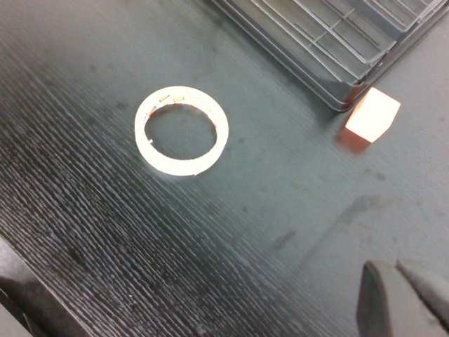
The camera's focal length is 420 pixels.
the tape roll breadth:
3.7 in
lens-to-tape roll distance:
17.5 in
